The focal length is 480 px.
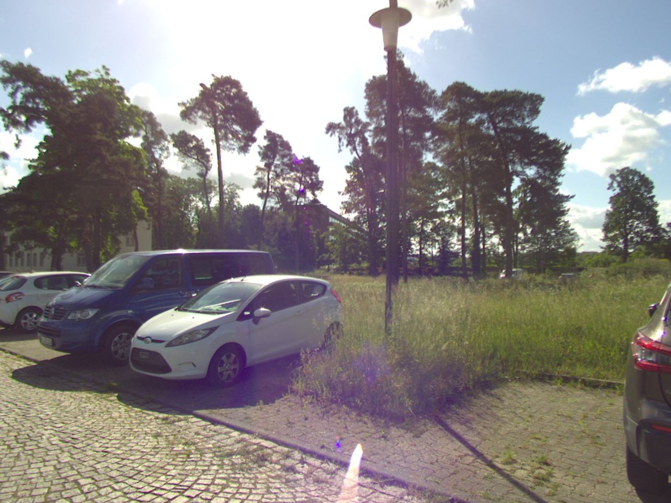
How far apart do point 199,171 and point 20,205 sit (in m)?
36.9

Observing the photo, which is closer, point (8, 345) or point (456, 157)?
point (8, 345)

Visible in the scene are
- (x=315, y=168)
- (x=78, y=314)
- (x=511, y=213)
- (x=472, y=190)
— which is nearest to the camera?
(x=78, y=314)

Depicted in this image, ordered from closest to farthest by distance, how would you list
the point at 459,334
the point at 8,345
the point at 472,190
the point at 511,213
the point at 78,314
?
1. the point at 459,334
2. the point at 78,314
3. the point at 8,345
4. the point at 511,213
5. the point at 472,190

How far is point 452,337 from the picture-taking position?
662cm

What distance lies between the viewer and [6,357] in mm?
8919

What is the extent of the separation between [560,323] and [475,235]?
47.4 meters

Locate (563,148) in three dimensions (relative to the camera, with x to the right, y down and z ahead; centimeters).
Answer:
(2025, -890, 4411)

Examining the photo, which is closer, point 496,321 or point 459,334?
point 459,334

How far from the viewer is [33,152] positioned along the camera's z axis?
3578 cm

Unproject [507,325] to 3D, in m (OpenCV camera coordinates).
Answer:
(2.92, 1.23, 8.36)

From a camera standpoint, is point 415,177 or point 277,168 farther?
point 277,168

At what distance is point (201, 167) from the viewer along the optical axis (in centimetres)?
5976

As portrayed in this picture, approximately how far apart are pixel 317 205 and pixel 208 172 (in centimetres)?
1543

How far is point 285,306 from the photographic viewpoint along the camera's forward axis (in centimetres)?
793

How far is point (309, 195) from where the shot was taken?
69.0 metres

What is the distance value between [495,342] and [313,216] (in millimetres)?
62104

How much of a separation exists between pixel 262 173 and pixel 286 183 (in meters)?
4.25

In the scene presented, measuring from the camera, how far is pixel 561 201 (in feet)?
149

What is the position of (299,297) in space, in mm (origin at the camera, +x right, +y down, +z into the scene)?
(-603, 737, 7937)

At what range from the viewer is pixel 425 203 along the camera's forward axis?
210 feet

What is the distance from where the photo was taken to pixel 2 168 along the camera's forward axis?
41.1 meters

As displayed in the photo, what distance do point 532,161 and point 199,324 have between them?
47445 mm
